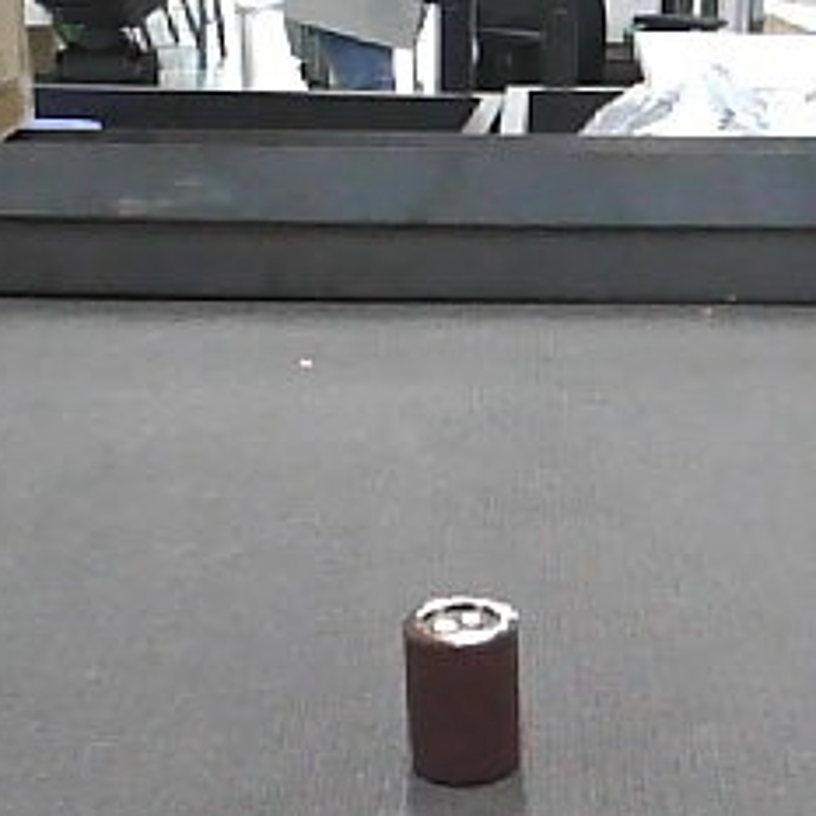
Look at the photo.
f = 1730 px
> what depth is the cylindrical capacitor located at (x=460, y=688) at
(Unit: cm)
The depth is 43.0 centimeters.
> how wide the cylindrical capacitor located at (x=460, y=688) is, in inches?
I'd say 1.1 inches.
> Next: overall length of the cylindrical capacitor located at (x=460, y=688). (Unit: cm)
I'd say 4.8 centimeters.
